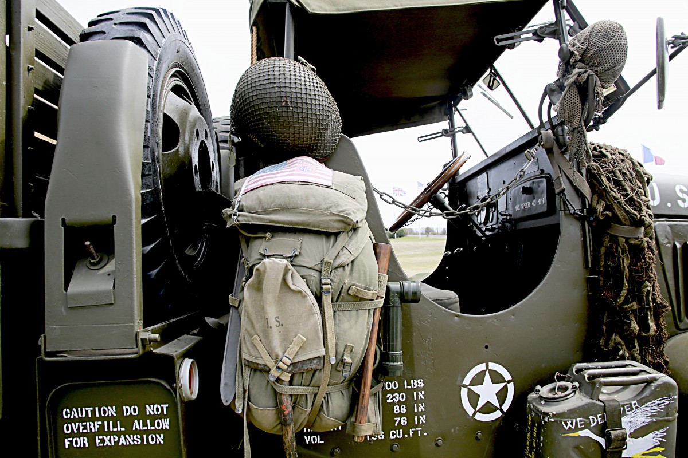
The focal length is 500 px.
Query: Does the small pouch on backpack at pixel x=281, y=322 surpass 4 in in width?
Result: Yes
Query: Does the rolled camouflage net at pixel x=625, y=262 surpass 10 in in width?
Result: No
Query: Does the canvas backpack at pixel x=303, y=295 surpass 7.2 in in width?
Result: Yes
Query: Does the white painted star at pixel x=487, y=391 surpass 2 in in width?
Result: Yes
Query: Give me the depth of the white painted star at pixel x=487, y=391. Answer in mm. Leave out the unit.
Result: 1361
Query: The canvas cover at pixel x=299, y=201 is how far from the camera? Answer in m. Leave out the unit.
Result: 1.086
